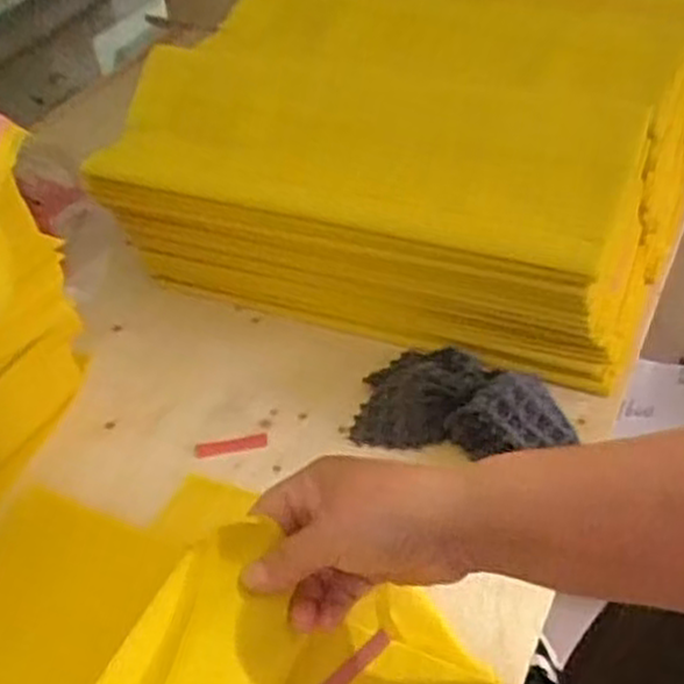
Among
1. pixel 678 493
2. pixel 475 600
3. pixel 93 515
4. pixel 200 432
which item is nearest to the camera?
pixel 678 493

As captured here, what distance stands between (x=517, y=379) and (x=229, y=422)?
0.200 m

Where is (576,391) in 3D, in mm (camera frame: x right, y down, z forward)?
(162, 34, 591)

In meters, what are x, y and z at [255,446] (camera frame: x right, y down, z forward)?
(-0.057, 0.069, 0.572)

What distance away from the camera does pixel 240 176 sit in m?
0.601

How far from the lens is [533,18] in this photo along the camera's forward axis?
721mm

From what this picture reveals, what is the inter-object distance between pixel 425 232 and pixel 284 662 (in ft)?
0.893

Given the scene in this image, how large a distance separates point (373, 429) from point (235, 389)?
0.117 meters

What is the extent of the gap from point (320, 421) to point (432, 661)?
7.63 inches

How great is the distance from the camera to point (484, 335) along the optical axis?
0.601 m

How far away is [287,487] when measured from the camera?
42.3 centimetres

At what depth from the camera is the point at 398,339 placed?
0.646 metres

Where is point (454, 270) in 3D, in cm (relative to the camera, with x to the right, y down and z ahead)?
(7.2, -4.5, 55.6)

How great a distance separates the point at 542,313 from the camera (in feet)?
1.832

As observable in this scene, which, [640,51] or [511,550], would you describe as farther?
[640,51]

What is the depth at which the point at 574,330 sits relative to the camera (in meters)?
0.562

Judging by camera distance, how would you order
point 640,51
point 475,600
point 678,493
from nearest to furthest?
point 678,493 < point 475,600 < point 640,51

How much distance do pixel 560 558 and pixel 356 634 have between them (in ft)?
0.463

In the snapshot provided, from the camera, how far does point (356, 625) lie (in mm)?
464

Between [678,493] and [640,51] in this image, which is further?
[640,51]

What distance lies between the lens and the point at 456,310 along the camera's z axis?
23.28 inches

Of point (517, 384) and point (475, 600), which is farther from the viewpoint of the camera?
point (517, 384)

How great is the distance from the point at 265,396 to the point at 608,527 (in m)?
0.311
